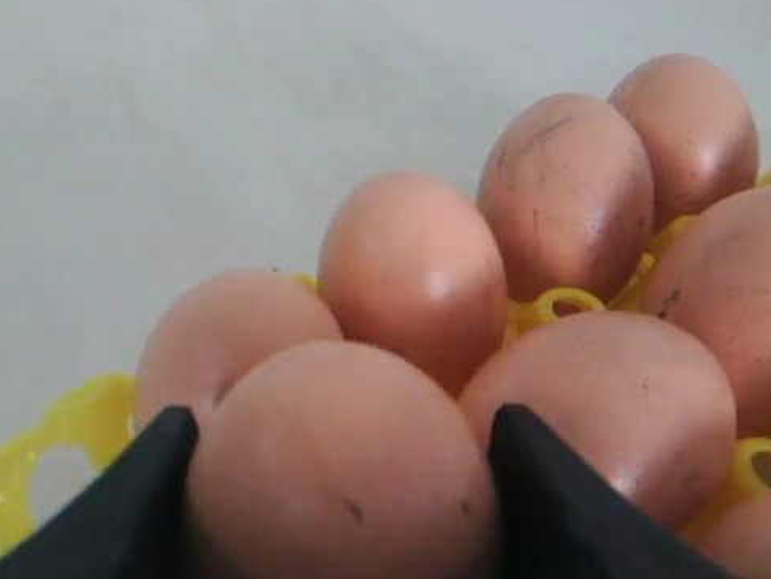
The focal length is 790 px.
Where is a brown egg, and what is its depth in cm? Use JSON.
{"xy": [346, 542], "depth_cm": 8.8}
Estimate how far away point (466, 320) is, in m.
0.17
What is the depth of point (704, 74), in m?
0.21
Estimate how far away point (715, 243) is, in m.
0.16
